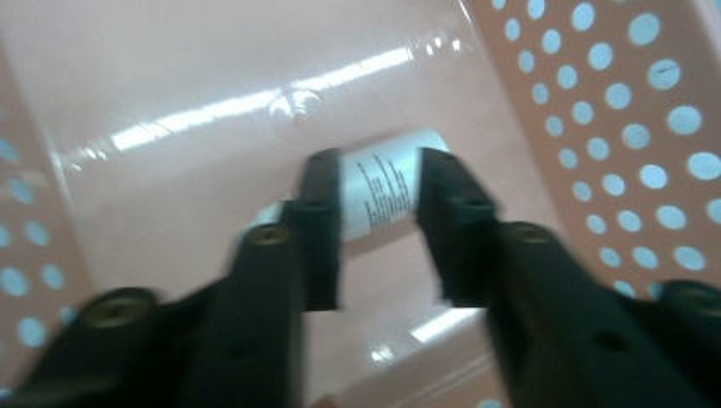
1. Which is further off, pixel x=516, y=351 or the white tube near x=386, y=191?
The white tube near x=386, y=191
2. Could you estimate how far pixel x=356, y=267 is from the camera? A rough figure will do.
16 cm
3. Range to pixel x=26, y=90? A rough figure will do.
14 cm
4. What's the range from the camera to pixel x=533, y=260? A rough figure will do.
7 cm
